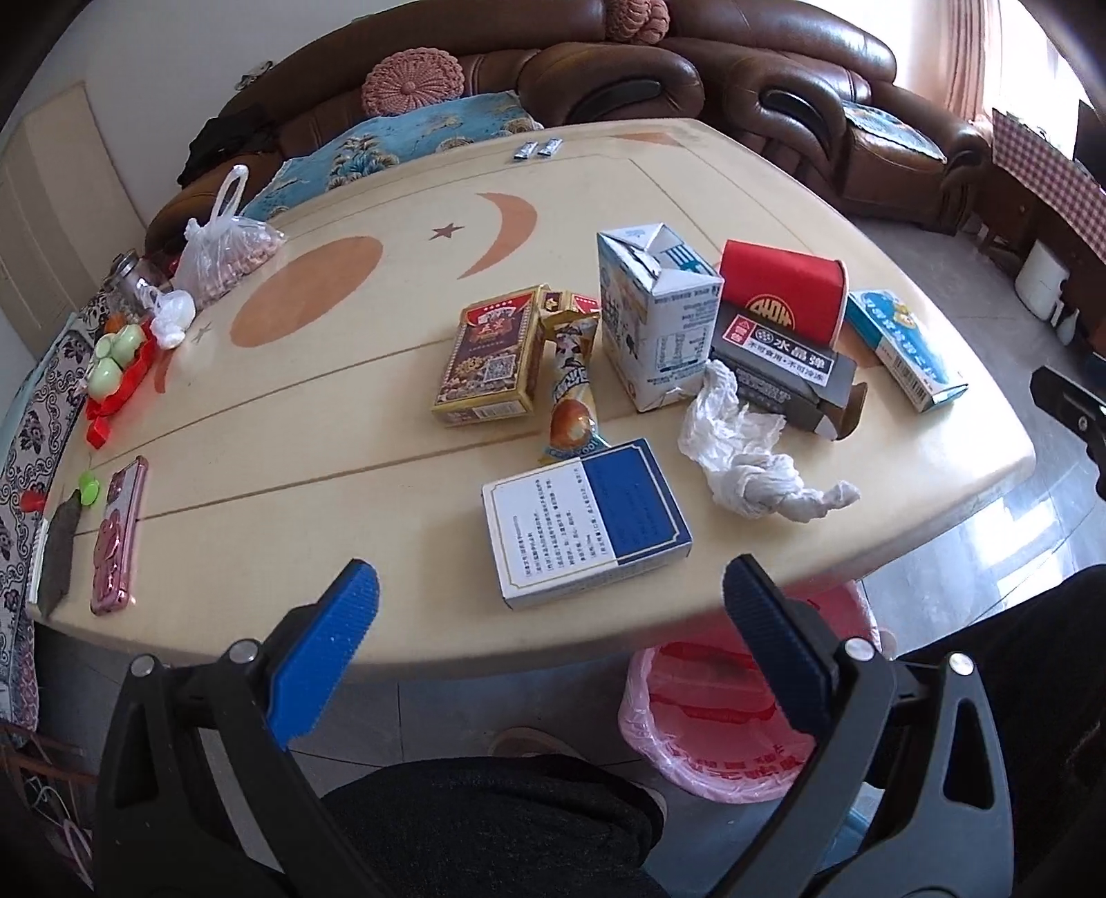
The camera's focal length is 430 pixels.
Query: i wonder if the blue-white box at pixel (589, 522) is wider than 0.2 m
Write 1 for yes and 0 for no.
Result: 0
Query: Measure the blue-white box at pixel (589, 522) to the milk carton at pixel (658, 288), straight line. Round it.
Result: roughly 11 cm
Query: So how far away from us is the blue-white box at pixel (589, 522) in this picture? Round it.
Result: roughly 18 cm
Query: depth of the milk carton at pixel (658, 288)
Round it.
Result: roughly 17 cm
